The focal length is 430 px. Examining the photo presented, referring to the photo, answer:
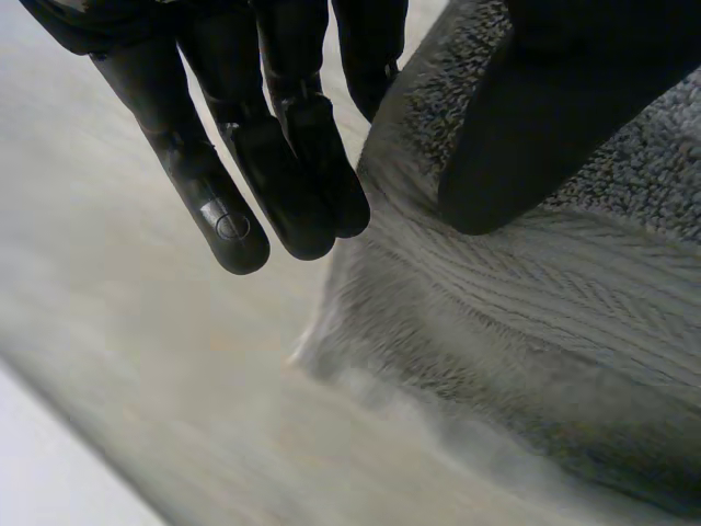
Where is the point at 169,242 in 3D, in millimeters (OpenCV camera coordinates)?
(-261, -34, 614)

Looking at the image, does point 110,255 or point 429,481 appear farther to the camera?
point 110,255

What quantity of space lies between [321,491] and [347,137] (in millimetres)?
453

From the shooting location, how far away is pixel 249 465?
0.543 m

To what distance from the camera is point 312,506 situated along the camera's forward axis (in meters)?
0.518

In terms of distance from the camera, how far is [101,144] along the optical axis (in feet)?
2.182

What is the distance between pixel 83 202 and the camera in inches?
25.85

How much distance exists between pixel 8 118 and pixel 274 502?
0.742 meters

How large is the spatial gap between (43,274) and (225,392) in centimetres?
35.4

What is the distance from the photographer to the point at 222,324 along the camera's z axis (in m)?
0.578

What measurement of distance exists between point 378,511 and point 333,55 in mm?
594

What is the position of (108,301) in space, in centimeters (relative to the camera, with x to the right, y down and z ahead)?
(-35.3, 5.1, 62.2)

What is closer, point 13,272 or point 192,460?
point 192,460

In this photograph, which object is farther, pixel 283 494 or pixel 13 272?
pixel 13 272

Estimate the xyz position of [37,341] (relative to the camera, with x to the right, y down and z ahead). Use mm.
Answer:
(-471, 112, 639)

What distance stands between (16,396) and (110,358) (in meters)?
0.164

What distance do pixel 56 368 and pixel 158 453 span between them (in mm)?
207

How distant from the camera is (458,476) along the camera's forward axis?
1.604 ft

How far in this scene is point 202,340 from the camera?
0.582 meters

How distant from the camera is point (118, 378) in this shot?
0.601 meters

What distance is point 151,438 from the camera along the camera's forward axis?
577mm
